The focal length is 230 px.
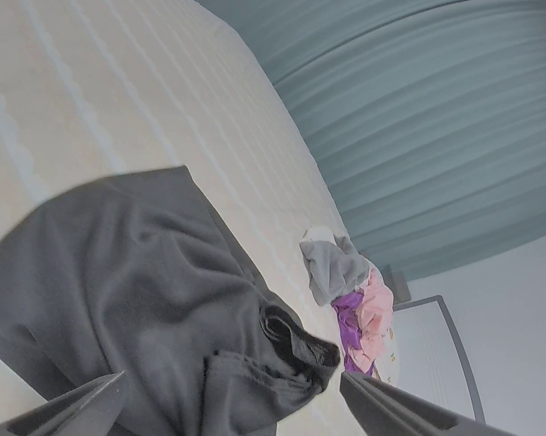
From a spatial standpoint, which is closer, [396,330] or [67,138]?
[67,138]

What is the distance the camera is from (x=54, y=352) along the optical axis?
0.072m

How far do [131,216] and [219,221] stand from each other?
11.2 centimetres

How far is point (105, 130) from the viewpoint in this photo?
17.4 centimetres

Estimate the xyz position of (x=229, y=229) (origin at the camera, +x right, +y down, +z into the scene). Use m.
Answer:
(-0.053, 0.014, 0.283)

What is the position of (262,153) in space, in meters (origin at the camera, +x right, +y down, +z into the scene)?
(-0.020, -0.146, 0.524)

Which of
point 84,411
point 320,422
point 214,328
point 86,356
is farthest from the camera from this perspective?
point 320,422

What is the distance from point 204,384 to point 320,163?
158.4 centimetres

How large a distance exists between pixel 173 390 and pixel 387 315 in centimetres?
56.9

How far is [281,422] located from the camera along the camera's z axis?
21.6 centimetres

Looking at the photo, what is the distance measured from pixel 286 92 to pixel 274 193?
128.1 centimetres

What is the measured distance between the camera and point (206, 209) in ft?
0.778

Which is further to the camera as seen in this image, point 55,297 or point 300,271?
point 300,271

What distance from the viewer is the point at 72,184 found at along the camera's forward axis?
5.09 inches

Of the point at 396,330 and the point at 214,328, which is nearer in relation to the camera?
the point at 214,328

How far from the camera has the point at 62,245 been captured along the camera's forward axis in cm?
10.1

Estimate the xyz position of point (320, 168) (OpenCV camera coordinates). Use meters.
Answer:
(0.321, -0.343, 1.605)

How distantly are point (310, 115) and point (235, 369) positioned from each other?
1595 mm

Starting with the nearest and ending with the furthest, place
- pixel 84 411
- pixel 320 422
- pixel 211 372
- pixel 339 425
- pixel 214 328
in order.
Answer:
pixel 84 411
pixel 211 372
pixel 214 328
pixel 320 422
pixel 339 425

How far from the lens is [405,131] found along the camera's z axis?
4.522ft

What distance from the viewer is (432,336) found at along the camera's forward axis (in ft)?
3.520

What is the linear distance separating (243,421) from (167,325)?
10.4 centimetres

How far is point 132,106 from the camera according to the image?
8.55 inches
